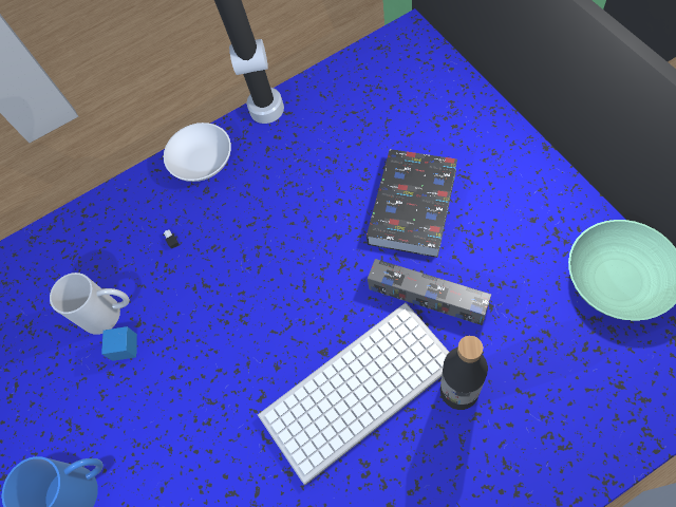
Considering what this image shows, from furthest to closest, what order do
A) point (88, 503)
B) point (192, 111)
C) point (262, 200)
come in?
1. point (192, 111)
2. point (262, 200)
3. point (88, 503)

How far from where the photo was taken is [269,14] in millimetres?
2661

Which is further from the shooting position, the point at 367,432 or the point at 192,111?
the point at 192,111

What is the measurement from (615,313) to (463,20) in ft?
1.99

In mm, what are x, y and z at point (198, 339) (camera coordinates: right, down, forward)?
(-239, 147, 1060)

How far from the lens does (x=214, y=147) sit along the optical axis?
1227 millimetres

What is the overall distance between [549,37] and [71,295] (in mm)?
894

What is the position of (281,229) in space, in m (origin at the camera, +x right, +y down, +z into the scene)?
(-0.103, -0.043, 1.134)

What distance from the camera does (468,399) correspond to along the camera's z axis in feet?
2.94

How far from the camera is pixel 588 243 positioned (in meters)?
1.03

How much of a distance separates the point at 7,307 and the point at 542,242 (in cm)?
96.0

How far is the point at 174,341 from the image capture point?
106.4 cm

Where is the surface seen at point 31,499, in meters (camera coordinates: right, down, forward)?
(-0.460, 0.368, 0.933)

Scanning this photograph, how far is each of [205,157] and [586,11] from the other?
717mm

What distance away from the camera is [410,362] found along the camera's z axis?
3.236ft

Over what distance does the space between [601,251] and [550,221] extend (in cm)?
9.8

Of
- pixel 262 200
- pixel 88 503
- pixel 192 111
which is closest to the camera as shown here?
pixel 88 503

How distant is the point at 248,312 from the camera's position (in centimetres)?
107.1

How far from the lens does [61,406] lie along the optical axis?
103.8 cm

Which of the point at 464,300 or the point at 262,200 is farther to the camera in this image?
the point at 262,200

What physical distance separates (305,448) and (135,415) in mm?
292

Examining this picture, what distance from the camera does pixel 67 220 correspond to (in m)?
1.20

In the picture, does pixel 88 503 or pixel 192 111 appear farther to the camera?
pixel 192 111
